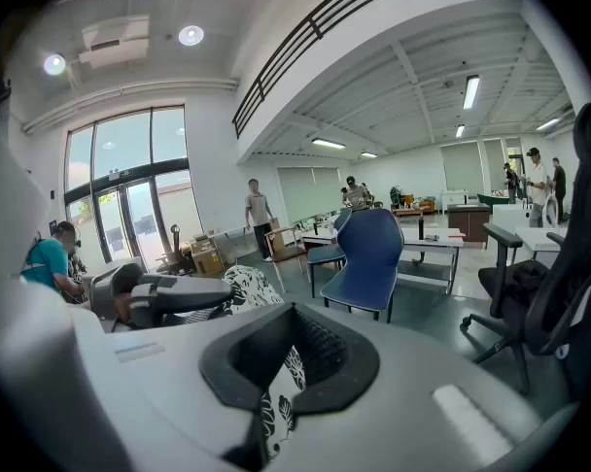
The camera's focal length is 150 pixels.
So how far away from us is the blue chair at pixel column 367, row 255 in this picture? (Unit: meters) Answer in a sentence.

The blue chair at pixel column 367, row 255 appears at a camera distance of 0.9 m.

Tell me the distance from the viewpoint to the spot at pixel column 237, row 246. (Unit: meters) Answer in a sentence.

The camera sees the spot at pixel column 237, row 246 at a depth of 3.3 m.

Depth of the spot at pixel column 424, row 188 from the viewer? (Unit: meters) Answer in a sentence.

The depth of the spot at pixel column 424, row 188 is 3.9 m.

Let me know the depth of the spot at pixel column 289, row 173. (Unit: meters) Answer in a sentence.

Judging by eye, the spot at pixel column 289, row 173 is 4.5 m from the camera.

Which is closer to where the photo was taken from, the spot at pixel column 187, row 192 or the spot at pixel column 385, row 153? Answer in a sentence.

Of the spot at pixel column 187, row 192 and the spot at pixel column 385, row 153, the one in front from the camera's view is the spot at pixel column 187, row 192.

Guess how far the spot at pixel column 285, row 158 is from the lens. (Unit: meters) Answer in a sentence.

From the viewpoint of this photo, the spot at pixel column 285, row 158 is 4.3 m away.

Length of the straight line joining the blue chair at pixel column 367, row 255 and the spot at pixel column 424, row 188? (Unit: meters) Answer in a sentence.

A string stretched from the blue chair at pixel column 367, row 255 to the spot at pixel column 424, row 188 would measure 5.1 m.

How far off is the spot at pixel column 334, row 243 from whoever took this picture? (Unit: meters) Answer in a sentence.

The depth of the spot at pixel column 334, row 243 is 1.8 m.

